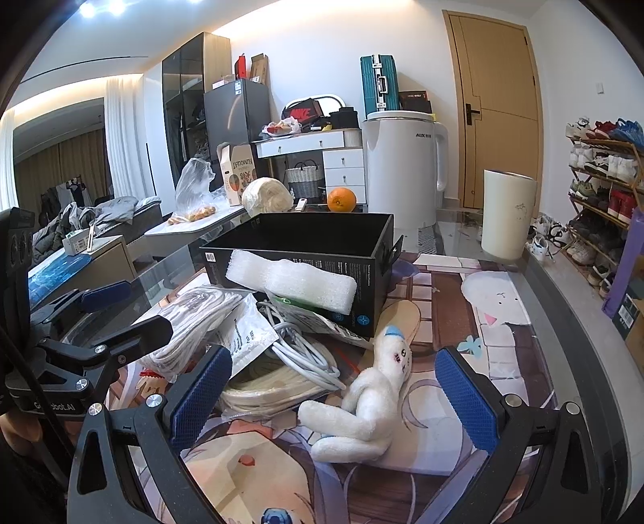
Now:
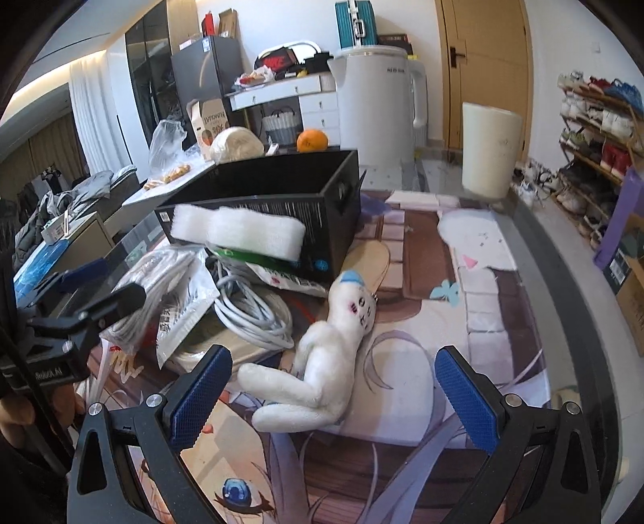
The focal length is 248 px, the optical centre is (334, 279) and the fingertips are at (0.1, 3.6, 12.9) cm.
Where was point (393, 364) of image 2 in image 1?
[427, 408]
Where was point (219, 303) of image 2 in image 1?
[278, 346]
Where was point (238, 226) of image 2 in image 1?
[300, 279]
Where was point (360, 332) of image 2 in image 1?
[402, 379]
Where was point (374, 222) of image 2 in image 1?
[405, 283]
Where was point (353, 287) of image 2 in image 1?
[396, 340]
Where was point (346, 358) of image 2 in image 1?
[393, 399]
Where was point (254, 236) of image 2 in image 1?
[315, 290]
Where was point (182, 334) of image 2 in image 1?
[233, 371]
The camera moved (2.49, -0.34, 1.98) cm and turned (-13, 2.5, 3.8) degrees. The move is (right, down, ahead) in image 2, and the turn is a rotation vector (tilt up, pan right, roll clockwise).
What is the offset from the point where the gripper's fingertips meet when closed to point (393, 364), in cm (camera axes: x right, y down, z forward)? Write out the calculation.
Same point in image 1: (427, 408)
Lens distortion: too large to triangulate
Depth by eye ≈ 13.8 cm
Right of the camera ≈ 3.5 cm
Down from the camera ≈ 5.1 cm
From the fingertips = (right, down, depth) - fingertips = (3.5, 5.1, 13.8) - (0.1, 3.6, 12.9) = (3.4, 1.5, 0.9) cm
Would the fingertips close on that exact spot? maybe
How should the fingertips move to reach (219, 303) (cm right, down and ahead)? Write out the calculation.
Same point in image 1: (278, 346)
Lens distortion: too large to triangulate
Depth by eye ≈ 11.9 cm
Right of the camera ≈ -6.0 cm
Down from the camera ≈ 1.2 cm
From the fingertips = (right, down, depth) - fingertips = (-6.0, 1.2, 11.9) - (0.1, 3.6, 12.9) = (-6.1, -2.4, -1.0) cm
Would the fingertips close on that exact spot? no
